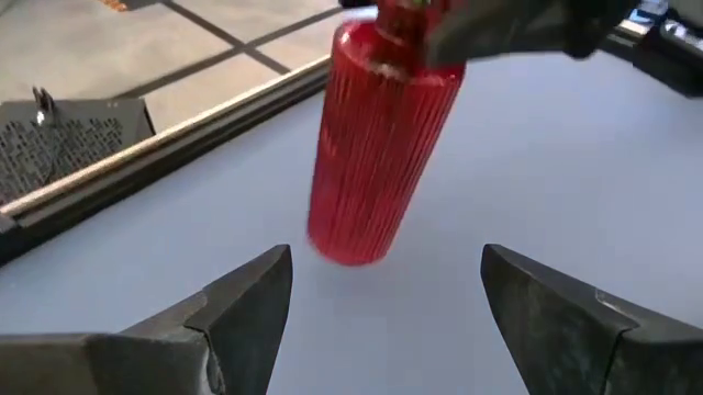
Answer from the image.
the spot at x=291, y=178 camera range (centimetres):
29.4
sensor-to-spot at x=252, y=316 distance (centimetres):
7.6
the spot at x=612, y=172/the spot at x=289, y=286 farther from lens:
spot at x=612, y=172
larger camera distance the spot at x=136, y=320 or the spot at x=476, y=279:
spot at x=476, y=279
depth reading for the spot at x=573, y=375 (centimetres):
6.8
